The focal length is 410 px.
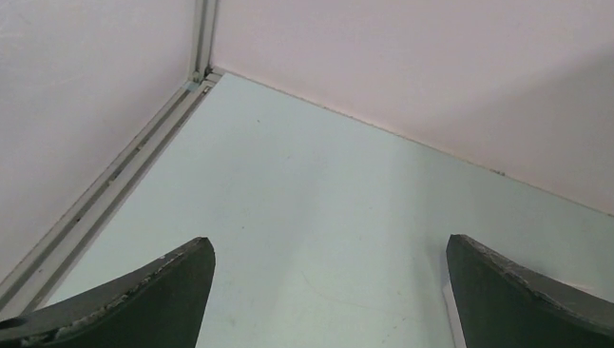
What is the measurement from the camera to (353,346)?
0.44m

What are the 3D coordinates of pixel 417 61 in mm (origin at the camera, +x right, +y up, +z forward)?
(195, 197, 715)

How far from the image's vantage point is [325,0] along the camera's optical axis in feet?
2.26

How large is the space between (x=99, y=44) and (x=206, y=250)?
0.42m

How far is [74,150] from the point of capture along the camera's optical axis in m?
0.50

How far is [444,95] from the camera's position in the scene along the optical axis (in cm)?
74.0

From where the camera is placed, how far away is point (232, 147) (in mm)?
629

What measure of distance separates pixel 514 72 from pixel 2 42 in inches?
27.38

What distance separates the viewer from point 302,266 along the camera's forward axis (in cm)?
50.4

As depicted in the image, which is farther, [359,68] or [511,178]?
[511,178]

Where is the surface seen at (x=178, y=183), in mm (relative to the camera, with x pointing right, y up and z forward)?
(-167, -14, 547)

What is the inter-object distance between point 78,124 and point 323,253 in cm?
32.8

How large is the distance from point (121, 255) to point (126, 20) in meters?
0.28

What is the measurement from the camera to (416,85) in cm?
74.0

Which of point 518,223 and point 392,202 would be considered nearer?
point 392,202

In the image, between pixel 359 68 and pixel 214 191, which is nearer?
pixel 214 191

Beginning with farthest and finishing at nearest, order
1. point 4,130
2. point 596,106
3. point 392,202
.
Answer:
point 596,106 → point 392,202 → point 4,130

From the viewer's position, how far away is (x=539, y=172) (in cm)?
79.3

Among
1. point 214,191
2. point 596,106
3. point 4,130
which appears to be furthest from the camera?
point 596,106

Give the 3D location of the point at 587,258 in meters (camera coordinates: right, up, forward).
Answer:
(0.495, -0.148, 0.678)

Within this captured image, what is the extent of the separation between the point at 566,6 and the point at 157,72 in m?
0.64

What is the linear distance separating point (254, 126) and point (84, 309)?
1.993 ft

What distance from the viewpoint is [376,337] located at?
18.07 inches
